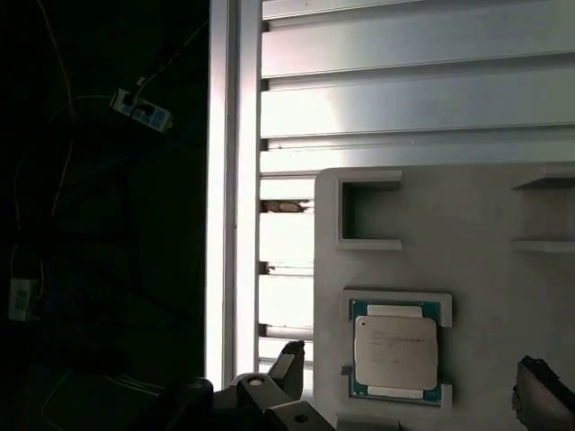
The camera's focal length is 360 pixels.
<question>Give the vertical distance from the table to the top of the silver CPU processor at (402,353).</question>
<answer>1.5 cm</answer>
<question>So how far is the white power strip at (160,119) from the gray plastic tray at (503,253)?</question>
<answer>108.1 cm</answer>
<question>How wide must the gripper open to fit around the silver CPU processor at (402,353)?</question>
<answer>4.4 cm</answer>
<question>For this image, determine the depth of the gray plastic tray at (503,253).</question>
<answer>18.6 cm</answer>
